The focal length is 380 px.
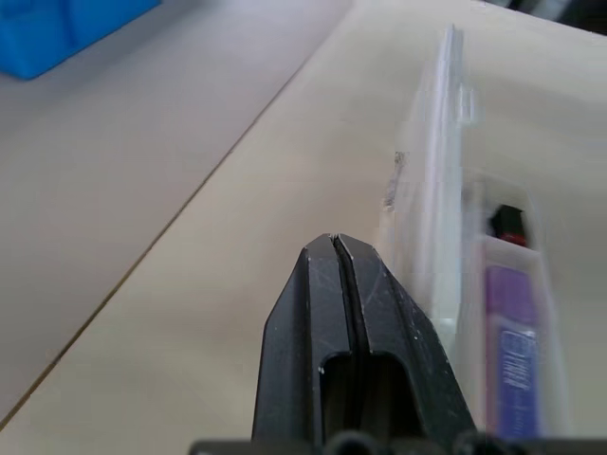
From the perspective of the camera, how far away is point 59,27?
277 mm

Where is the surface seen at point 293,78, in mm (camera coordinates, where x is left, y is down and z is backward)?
(8, -135, -334)

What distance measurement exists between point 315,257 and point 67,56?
1.079 ft

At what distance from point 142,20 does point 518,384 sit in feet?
1.40

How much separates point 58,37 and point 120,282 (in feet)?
0.72

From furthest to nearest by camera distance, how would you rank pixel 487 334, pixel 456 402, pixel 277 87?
pixel 277 87 > pixel 487 334 > pixel 456 402

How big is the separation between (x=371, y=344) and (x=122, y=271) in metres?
0.16

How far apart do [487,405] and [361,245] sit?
4.96 inches

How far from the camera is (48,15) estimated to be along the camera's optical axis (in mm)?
265

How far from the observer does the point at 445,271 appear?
8.4 centimetres

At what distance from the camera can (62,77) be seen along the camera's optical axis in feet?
0.96

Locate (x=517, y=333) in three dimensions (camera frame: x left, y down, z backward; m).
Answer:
(-0.107, 0.052, -0.185)

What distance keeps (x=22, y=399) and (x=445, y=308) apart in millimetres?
166

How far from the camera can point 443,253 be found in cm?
8.7

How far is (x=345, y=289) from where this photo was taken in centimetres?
7.1

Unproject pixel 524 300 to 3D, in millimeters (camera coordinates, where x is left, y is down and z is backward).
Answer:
(-119, 39, -200)

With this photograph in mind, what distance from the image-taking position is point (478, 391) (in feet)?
0.55

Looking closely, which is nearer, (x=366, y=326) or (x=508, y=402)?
(x=366, y=326)

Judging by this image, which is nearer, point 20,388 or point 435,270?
point 435,270

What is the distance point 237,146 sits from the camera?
0.26 meters

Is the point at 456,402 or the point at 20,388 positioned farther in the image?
the point at 20,388

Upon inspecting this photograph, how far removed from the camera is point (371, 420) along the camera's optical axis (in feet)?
0.21

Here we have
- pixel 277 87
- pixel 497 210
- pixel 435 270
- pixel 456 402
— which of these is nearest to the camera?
pixel 456 402
